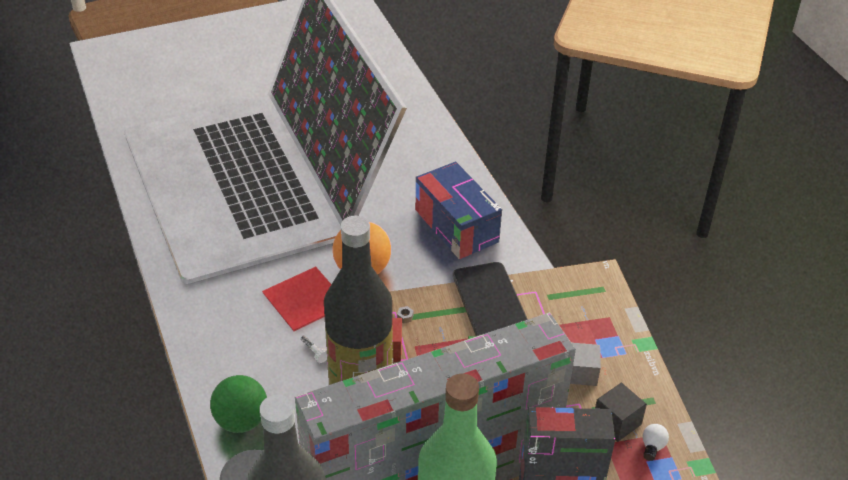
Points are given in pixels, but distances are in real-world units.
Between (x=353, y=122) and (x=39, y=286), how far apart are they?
125.1 centimetres

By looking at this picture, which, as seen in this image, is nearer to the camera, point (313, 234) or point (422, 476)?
point (422, 476)

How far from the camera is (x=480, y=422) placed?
1203 mm

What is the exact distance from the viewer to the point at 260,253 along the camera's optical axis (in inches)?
61.12

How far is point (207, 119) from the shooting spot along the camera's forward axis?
5.784 ft

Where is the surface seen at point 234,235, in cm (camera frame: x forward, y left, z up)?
(157.7, 26.3, 0.6)

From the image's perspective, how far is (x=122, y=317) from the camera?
8.104ft

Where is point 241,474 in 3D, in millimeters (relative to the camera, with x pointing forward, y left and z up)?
(1194, 192, -247)

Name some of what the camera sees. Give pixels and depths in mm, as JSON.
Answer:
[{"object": "ball", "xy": [237, 403], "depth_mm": 1306}, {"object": "bolt", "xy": [315, 349], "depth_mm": 1429}]

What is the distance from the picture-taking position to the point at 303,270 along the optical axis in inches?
60.91

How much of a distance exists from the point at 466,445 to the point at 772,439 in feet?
4.561

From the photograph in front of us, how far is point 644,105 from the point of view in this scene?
3.052m

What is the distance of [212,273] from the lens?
1.528m

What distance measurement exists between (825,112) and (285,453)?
2.409 meters

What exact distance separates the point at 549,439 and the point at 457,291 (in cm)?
41.9

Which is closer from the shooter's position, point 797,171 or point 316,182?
point 316,182

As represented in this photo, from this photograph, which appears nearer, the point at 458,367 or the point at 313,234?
the point at 458,367

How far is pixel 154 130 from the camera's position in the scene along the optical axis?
68.54 inches
